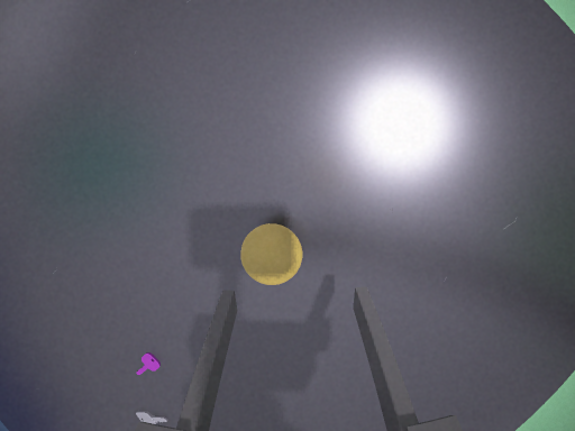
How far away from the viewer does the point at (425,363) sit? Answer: about 20.2 cm
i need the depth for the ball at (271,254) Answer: about 16.6 cm
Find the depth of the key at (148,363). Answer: about 24.0 cm
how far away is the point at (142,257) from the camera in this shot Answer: about 22.5 cm
